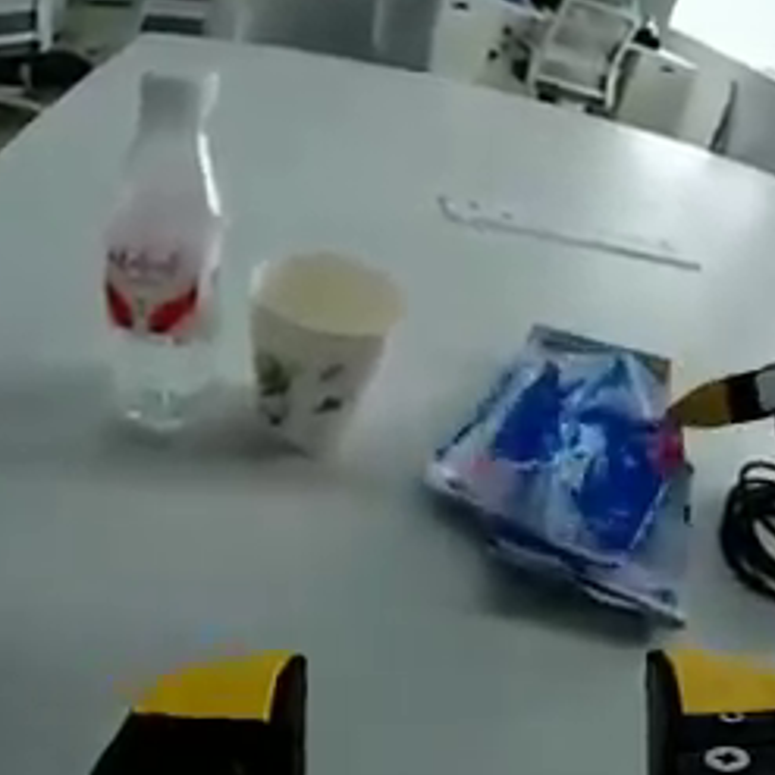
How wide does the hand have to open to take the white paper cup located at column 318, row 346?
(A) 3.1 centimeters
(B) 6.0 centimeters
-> B
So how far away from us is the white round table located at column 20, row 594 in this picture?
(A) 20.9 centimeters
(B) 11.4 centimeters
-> A
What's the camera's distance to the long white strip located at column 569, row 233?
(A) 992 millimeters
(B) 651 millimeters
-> B
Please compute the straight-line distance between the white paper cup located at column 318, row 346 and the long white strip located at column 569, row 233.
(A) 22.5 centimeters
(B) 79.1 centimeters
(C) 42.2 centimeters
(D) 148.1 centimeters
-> C
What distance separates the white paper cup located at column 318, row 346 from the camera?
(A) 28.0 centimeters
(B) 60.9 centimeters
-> A
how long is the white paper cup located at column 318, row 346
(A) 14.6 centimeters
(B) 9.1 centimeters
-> B
